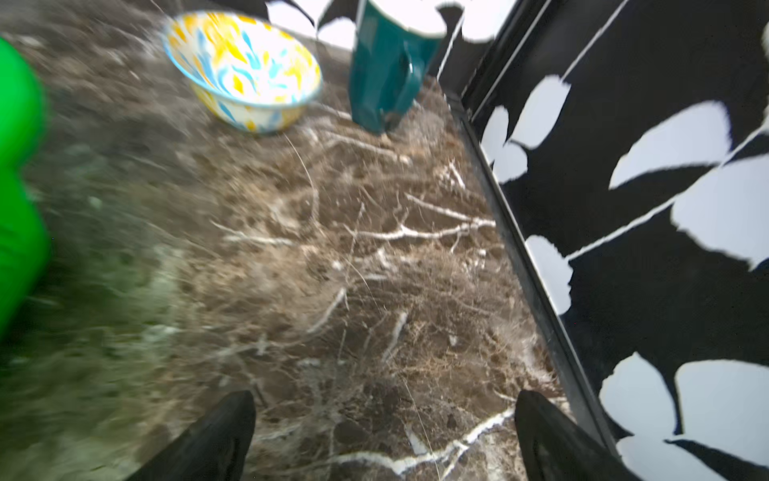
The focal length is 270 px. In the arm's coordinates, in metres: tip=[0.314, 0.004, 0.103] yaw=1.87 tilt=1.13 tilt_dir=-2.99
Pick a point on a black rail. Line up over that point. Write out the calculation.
Black rail: at (520, 249)
Spot straight below the gripper: (338, 425)
Gap right in the picture ≈ 0.223 m
Gap up in the picture ≈ 0.190 m
Picture right, in the arm's axes = (cos(yaw), sin(yaw)) = (cos(1.87), sin(1.87)) = (-0.295, 0.956)
Picture up, in the arm's axes = (-sin(yaw), cos(yaw)) = (-0.956, -0.295)
Move = gap right × picture right + gap up × picture up = 0.223 × (-0.295, 0.956) + 0.190 × (-0.956, -0.295) = (-0.247, 0.157) m
Goal = tip + move = (0.314, 0.004) + (-0.247, 0.157) = (0.067, 0.161) m
Length of the move = √((-0.247)² + 0.157²) = 0.293 m
Lined up to begin with (within 0.02 m)? 0.293 ≥ 0.02, so no
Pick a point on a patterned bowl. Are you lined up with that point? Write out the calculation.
Patterned bowl: at (245, 66)
Spot straight below the gripper: (338, 425)
Gap right in the picture ≈ -0.129 m
Gap up in the picture ≈ 0.281 m
Picture right, in the arm's axes = (cos(yaw), sin(yaw)) = (cos(1.87), sin(1.87)) = (-0.295, 0.956)
Picture up, in the arm's axes = (-sin(yaw), cos(yaw)) = (-0.956, -0.295)
Move = gap right × picture right + gap up × picture up = -0.129 × (-0.295, 0.956) + 0.281 × (-0.956, -0.295) = (-0.231, -0.206) m
Goal = tip + move = (0.314, 0.004) + (-0.231, -0.206) = (0.083, -0.202) m
Length of the move = √((-0.231)² + (-0.206)²) = 0.310 m
Lined up (within 0.02 m)? 0.310 ≥ 0.02, so no
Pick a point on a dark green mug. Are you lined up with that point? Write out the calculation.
Dark green mug: at (387, 62)
Spot straight below the gripper: (338, 425)
Gap right in the picture ≈ 0.004 m
Gap up in the picture ≈ 0.264 m
Picture right, in the arm's axes = (cos(yaw), sin(yaw)) = (cos(1.87), sin(1.87)) = (-0.295, 0.956)
Picture up, in the arm's axes = (-sin(yaw), cos(yaw)) = (-0.956, -0.295)
Move = gap right × picture right + gap up × picture up = 0.004 × (-0.295, 0.956) + 0.264 × (-0.956, -0.295) = (-0.254, -0.074) m
Goal = tip + move = (0.314, 0.004) + (-0.254, -0.074) = (0.060, -0.070) m
Length of the move = √((-0.254)² + (-0.074)²) = 0.265 m
Lined up (within 0.02 m)? 0.265 ≥ 0.02, so no
